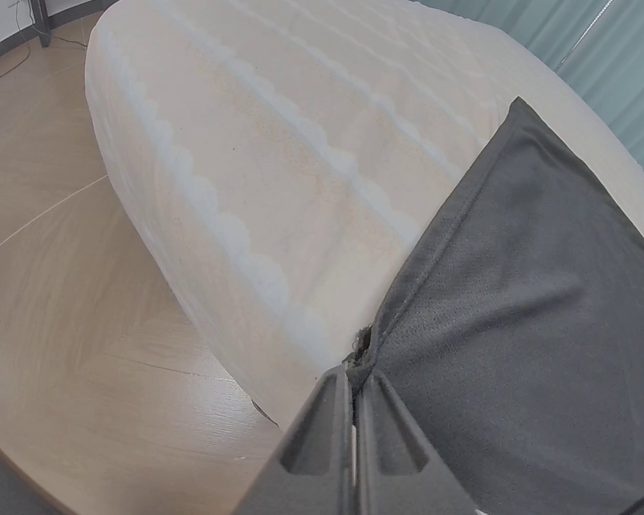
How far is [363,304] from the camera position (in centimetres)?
12.0

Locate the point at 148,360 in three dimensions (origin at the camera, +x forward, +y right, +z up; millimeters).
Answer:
(435, -325, -193)

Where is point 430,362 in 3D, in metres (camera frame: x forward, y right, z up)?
(0.110, 0.048, -0.048)

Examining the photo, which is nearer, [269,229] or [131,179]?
[269,229]

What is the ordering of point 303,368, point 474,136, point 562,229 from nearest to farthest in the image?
point 303,368 < point 562,229 < point 474,136

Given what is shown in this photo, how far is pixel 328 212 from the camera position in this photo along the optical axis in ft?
0.446

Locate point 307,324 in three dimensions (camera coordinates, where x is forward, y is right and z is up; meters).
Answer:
(0.115, -0.007, -0.029)

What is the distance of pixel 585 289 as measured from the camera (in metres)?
0.148

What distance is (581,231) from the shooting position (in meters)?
0.176

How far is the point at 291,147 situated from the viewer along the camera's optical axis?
0.148 metres

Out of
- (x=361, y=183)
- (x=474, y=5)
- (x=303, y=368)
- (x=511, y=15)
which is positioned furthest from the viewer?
(x=474, y=5)

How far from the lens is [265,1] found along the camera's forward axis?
24.3cm

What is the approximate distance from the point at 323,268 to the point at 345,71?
0.184 meters

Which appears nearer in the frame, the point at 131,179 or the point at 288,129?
the point at 288,129

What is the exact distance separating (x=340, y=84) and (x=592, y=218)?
0.948ft

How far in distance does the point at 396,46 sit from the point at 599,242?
32.6 cm

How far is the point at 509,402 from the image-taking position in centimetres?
10.7

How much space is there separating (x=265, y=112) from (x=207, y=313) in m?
0.131

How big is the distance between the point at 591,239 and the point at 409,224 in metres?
0.210

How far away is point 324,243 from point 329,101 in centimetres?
11.4

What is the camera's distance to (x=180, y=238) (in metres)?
0.141

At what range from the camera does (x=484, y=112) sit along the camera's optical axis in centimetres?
23.0
